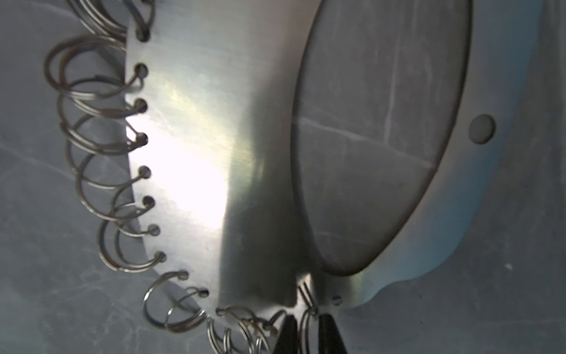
How far off is point (539, 14) from whoever took this picture? Answer: 7.7 cm.
Find the distance between point (269, 334) and the camera. Answer: 11.0 cm.
From the camera's point of view, is point (391, 67) more than 4.1 cm away? Answer: Yes.
So how far away from us is point (105, 128) in this picture? Answer: 10.0 cm.
Depth to point (15, 201), please. Answer: 11.1 cm.
How far is point (36, 244) from me, looking through this camera? Answer: 11.5 cm.
how far away is point (271, 282) from the camera in this shot Answer: 10.5 cm.
